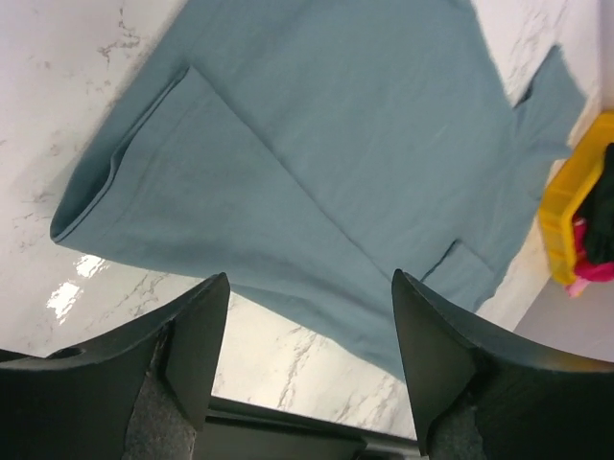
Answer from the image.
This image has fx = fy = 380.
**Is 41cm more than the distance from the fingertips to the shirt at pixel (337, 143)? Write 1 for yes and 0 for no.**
1

